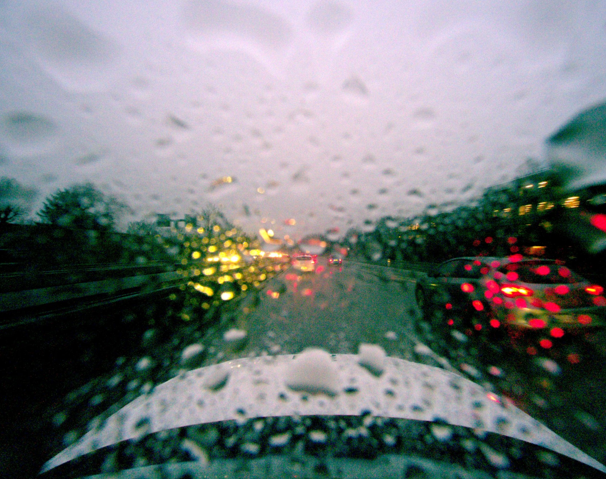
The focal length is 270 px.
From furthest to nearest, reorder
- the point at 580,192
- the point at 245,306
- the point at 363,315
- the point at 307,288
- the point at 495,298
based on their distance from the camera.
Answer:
the point at 580,192
the point at 307,288
the point at 245,306
the point at 363,315
the point at 495,298

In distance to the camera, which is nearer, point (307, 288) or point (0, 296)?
point (0, 296)

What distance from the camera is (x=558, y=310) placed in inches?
135

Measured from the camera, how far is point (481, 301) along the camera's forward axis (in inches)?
185

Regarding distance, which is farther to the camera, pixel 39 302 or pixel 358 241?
pixel 358 241

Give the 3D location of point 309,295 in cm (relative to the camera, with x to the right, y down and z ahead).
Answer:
(49, 405, 1932)

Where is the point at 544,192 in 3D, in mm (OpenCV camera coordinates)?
(25162, -4814, 27289)

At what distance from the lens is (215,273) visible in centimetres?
1041

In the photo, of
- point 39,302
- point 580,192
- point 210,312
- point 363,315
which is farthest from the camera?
point 580,192

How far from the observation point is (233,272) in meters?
12.9

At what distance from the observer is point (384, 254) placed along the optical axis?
105ft

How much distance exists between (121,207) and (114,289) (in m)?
46.8

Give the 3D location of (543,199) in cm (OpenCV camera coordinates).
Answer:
(2732, -444, 2978)

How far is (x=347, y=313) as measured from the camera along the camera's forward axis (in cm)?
653

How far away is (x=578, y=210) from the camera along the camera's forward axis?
23.7 m

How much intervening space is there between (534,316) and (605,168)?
36796 mm

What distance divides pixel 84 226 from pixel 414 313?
50.9 metres

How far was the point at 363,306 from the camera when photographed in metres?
7.71

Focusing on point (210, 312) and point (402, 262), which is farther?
point (402, 262)

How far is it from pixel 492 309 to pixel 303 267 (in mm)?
15461

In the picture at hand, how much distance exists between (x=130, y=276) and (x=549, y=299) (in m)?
6.79

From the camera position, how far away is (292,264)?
64.2 feet

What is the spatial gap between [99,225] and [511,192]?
61.0m
